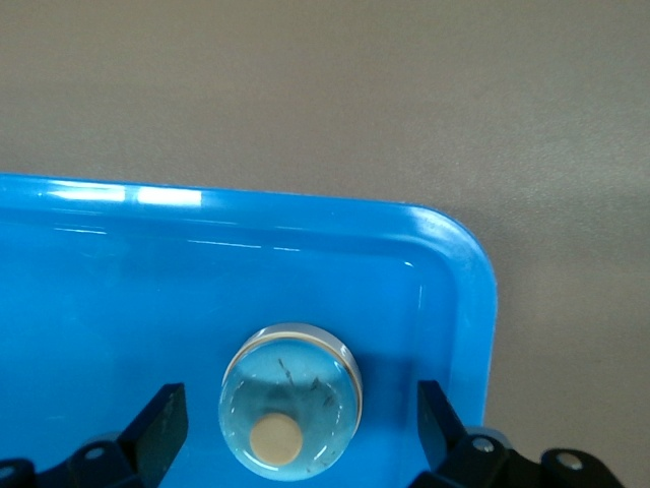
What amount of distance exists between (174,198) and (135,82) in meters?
0.073

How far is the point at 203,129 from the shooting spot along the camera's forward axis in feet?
0.595

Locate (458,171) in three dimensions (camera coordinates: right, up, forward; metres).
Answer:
(0.058, 0.033, 0.173)

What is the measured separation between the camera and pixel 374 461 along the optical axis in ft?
0.605

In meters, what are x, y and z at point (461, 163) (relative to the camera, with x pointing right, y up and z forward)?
(0.059, 0.036, 0.172)

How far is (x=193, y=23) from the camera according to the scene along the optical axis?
0.178 meters

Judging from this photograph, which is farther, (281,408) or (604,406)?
(604,406)

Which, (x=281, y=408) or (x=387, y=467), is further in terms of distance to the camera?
(x=387, y=467)

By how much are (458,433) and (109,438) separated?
10.0 centimetres

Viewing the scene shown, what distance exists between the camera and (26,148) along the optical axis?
19.1 centimetres

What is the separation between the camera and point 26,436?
20.2cm

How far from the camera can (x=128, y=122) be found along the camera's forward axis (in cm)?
18.5

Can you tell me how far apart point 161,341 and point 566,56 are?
22.3 centimetres

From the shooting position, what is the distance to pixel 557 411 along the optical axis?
17.8 centimetres

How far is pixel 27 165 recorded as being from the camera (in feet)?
0.628

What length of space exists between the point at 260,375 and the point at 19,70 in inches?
7.28
